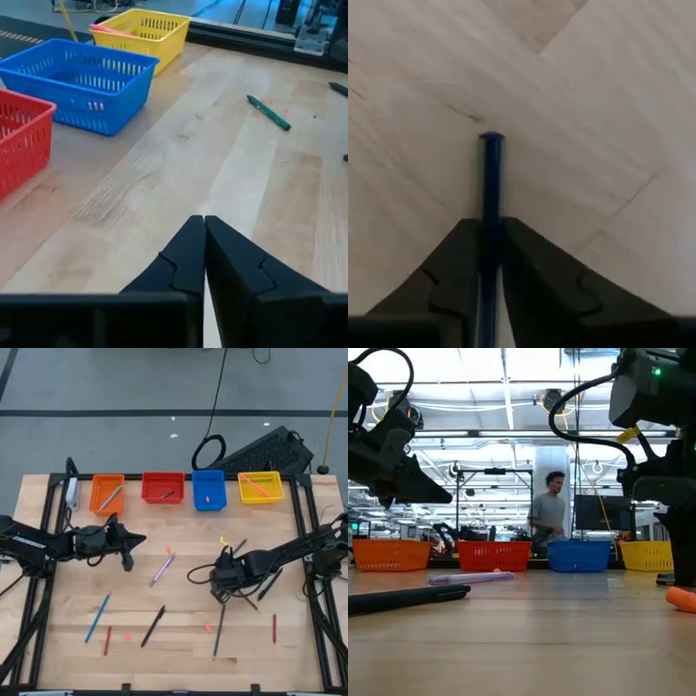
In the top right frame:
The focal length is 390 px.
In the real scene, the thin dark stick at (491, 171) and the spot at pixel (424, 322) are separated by 71 millimetres, point to point.
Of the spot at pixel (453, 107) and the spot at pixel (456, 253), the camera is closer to the spot at pixel (456, 253).
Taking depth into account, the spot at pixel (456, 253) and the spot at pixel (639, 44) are 74 millimetres apart.
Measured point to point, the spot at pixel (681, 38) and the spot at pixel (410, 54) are 72 millimetres apart.
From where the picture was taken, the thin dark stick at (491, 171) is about 103 millimetres away.
